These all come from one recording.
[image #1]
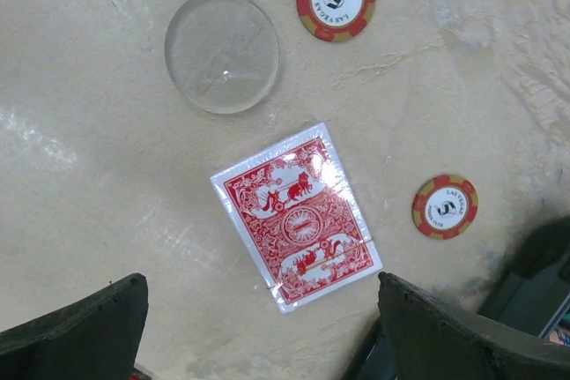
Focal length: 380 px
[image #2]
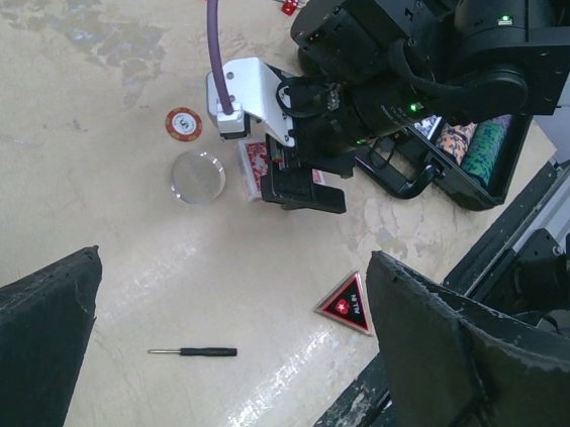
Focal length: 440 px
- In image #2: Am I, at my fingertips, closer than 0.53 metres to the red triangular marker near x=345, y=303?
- yes
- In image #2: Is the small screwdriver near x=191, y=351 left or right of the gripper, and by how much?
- 0.051 metres to the left.
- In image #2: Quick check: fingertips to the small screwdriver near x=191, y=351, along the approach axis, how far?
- 0.069 metres.
